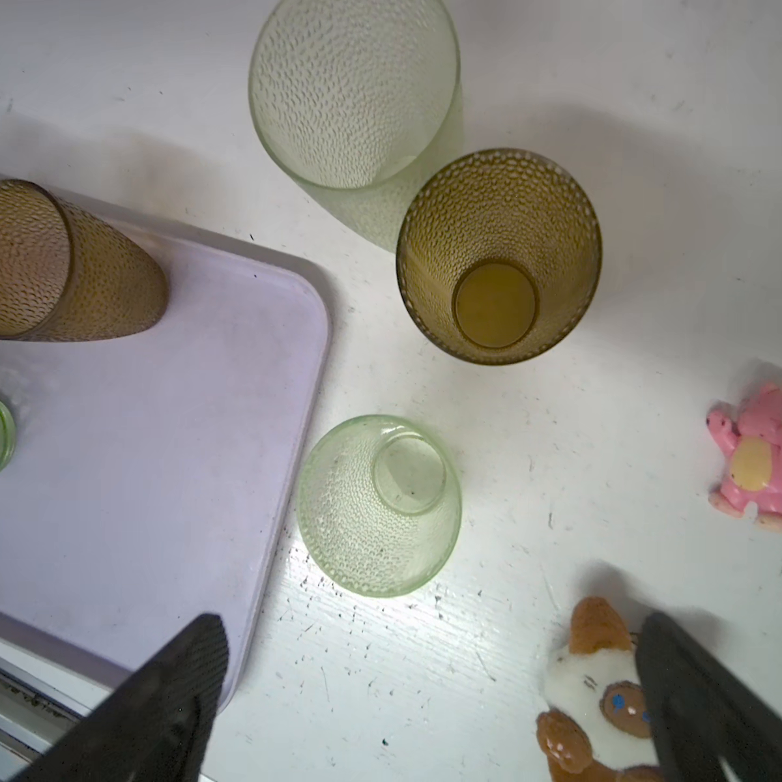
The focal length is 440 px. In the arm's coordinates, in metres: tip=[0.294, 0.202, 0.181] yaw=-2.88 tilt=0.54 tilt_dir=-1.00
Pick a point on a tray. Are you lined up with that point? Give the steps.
Tray: at (119, 533)
Going straight down, the gripper lands at: (479, 489)
Error right in the image ≈ -0.237 m
Error up in the image ≈ -0.033 m
Image right, in the arm's axes = (cos(yaw), sin(yaw)) = (cos(-2.88), sin(-2.88)) = (-0.966, -0.259)
Image up, in the arm's axes = (-sin(yaw), cos(yaw)) = (0.259, -0.966)
Move = error right × image right + error up × image up = -0.237 × (-0.966, -0.259) + (-0.033) × (0.259, -0.966) = (0.220, 0.093) m
Target = tip + move = (0.294, 0.202) + (0.220, 0.093) = (0.514, 0.295) m
Distance to move = √(0.220² + 0.093²) = 0.239 m
Lined up (within 0.02 m)? 0.239 ≥ 0.02, so no
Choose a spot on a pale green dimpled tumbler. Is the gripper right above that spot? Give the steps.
Pale green dimpled tumbler: at (380, 487)
Going straight down, the gripper lands at: (479, 489)
Error right in the image ≈ -0.060 m
Error up in the image ≈ 0.001 m
Image right, in the arm's axes = (cos(yaw), sin(yaw)) = (cos(-2.88), sin(-2.88)) = (-0.966, -0.259)
Image up, in the arm's axes = (-sin(yaw), cos(yaw)) = (0.259, -0.966)
Move = error right × image right + error up × image up = -0.060 × (-0.966, -0.259) + 0.001 × (0.259, -0.966) = (0.058, 0.015) m
Target = tip + move = (0.294, 0.202) + (0.058, 0.015) = (0.352, 0.217) m
Distance to move = √(0.058² + 0.015²) = 0.060 m
Lined up (within 0.02 m)? 0.060 ≥ 0.02, so no
